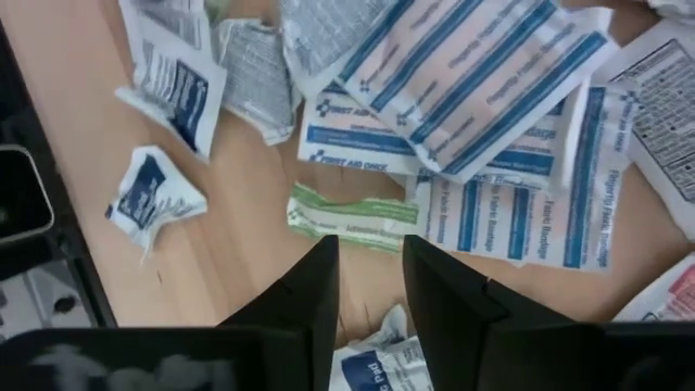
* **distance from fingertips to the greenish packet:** 1.1 inches.
